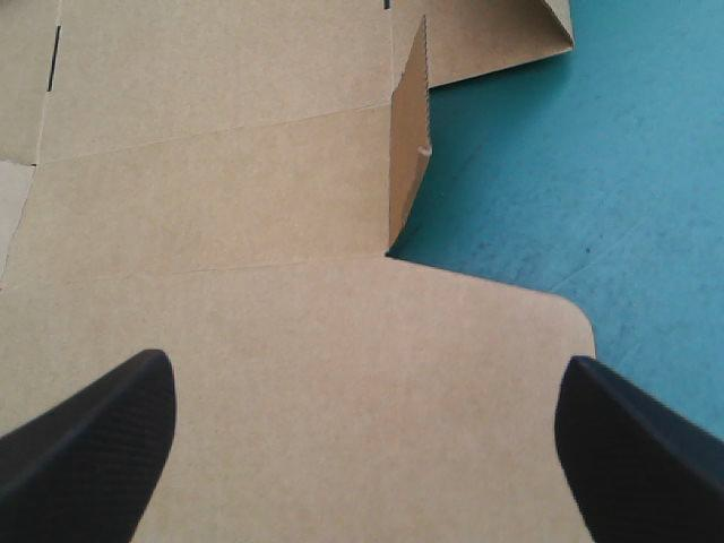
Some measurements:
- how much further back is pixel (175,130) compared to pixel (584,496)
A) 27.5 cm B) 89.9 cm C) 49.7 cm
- A
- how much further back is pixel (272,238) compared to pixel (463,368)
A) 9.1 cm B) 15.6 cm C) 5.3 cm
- C
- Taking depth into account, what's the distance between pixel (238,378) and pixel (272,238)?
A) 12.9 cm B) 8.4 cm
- B
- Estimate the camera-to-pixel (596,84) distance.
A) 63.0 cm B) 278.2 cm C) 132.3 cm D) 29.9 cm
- D
